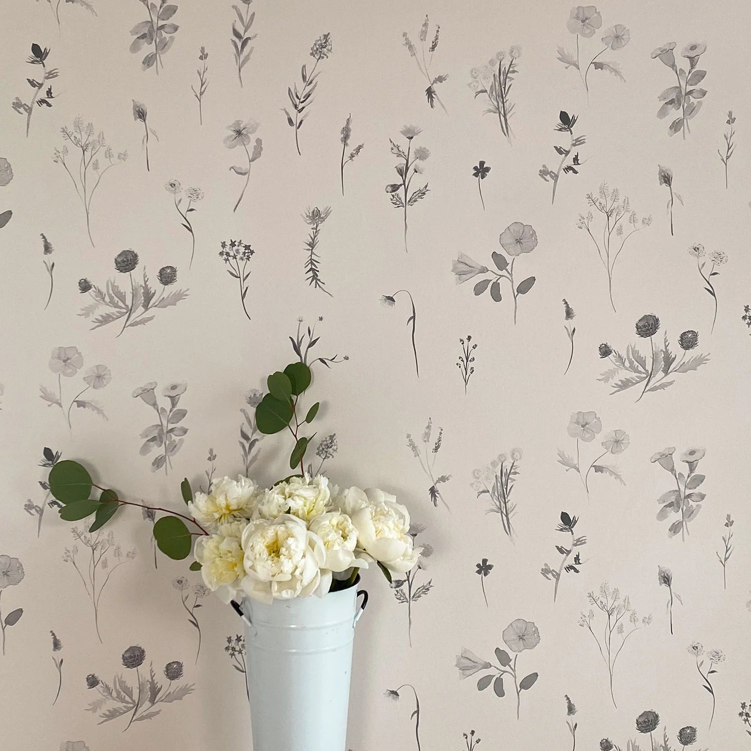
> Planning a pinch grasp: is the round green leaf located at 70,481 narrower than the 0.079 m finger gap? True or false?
true
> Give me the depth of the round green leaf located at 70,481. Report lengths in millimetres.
approximately 1161 mm
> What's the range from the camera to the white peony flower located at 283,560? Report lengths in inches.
approximately 39.5 in
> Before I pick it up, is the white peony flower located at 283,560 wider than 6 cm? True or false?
true
